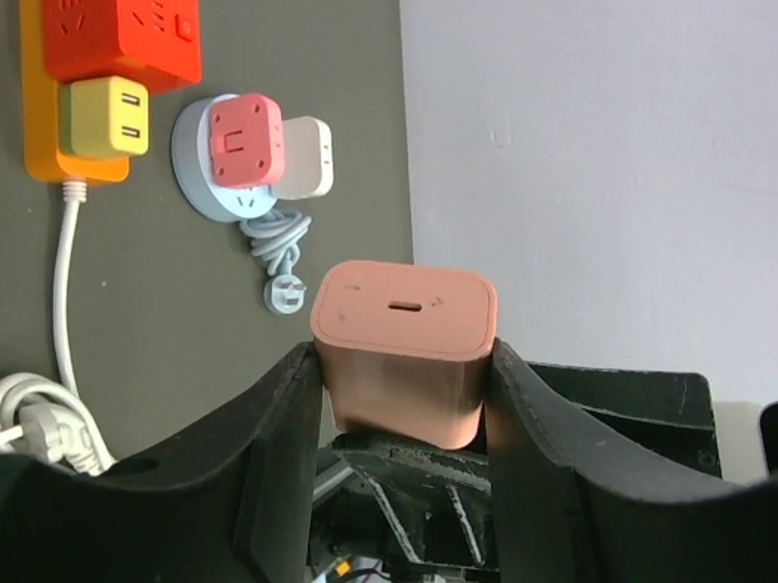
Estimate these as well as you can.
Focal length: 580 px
Q1. Tell me whether the small yellow adapter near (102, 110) is left or right of the plug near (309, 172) in the image.
A) left B) right
A1. A

Q2. Tell me whether the small yellow adapter has to head closer to the camera or farther from the camera to reach the plug.
A) closer B) farther
A2. B

